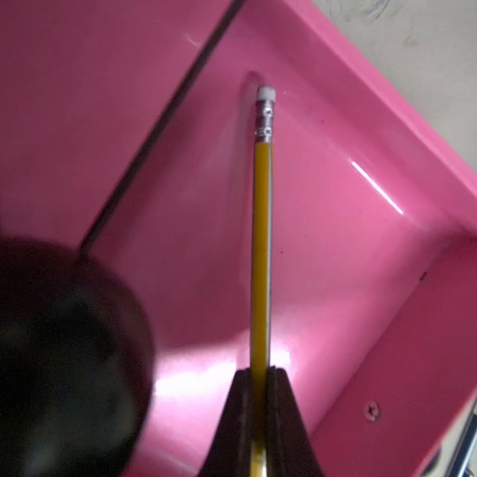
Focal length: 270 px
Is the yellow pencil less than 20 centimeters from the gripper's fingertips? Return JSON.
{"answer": true}

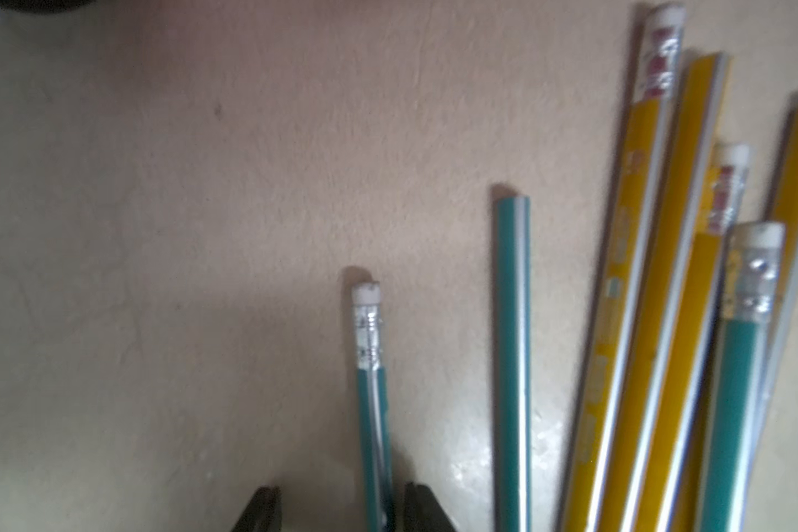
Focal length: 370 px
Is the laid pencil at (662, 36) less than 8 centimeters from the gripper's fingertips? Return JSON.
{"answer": false}

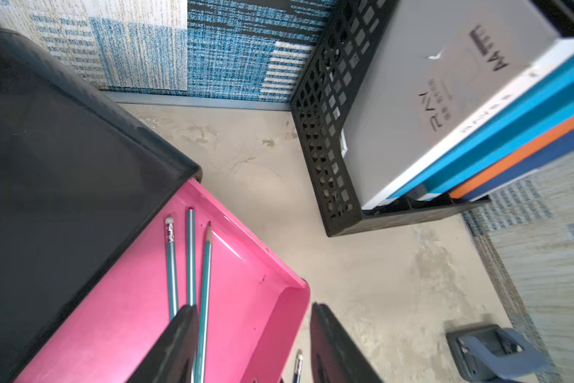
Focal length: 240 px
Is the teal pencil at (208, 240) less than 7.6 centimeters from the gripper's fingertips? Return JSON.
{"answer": false}

